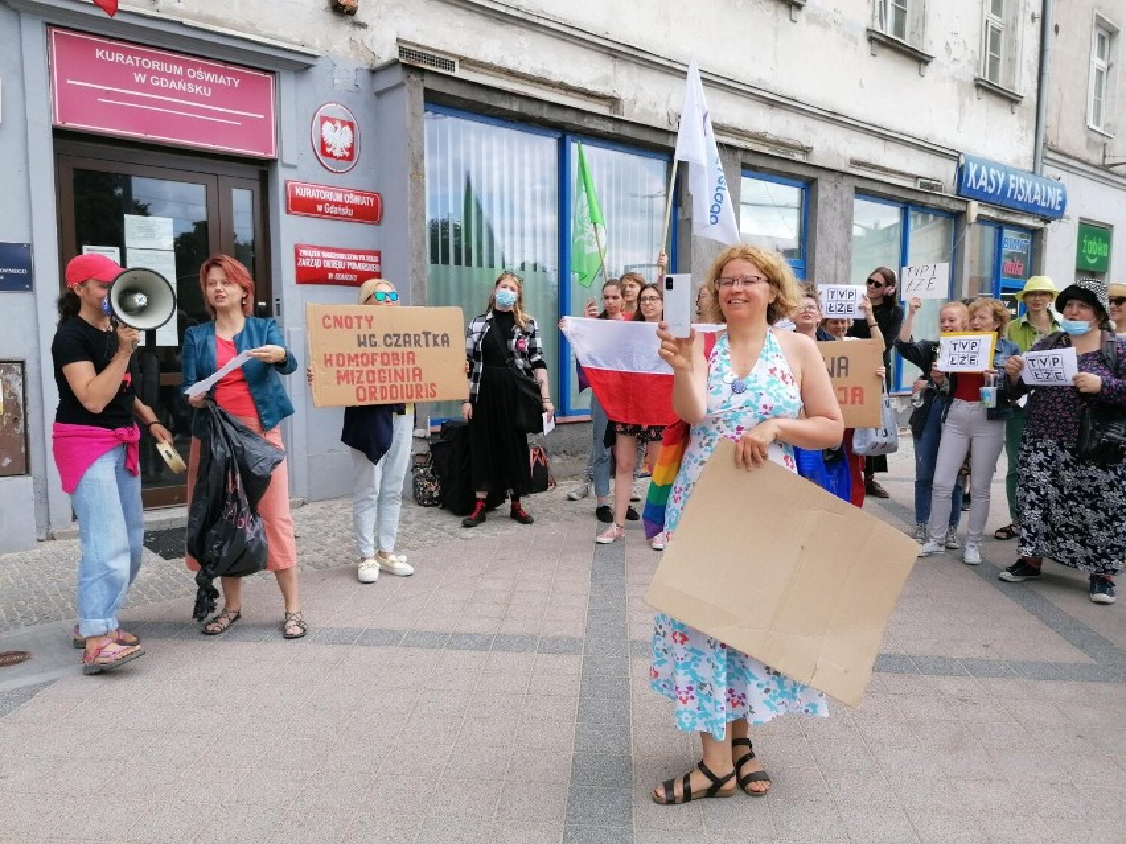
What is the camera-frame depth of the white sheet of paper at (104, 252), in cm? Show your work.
Opposite edges: (81, 247), (121, 259)
Actual size parallel to the image plane ≈ 30.8 cm
Apparent size = √((121 - 81)² + (259 - 247)²) = 42 px
Focal length ≈ 830 px
Depth = focal length · actual size / apparent size = 830 · 30.8 / 42 = 608.7 cm
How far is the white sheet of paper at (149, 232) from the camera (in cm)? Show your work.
Opposite edges: (123, 231), (174, 234)
Actual size parallel to the image plane ≈ 39.1 cm
Apparent size = √((174 - 123)² + (234 - 231)²) = 51 px
Depth = focal length · actual size / apparent size = 830 · 39.1 / 51 = 636.3 cm
